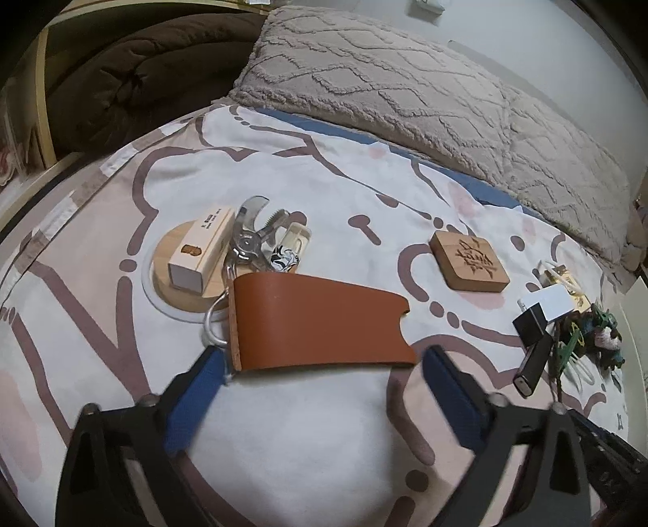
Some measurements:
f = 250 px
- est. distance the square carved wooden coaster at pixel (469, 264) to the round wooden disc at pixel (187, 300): 219 mm
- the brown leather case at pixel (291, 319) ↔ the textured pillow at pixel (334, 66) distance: 519 mm
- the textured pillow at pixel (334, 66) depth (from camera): 369 mm
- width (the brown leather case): 43 mm
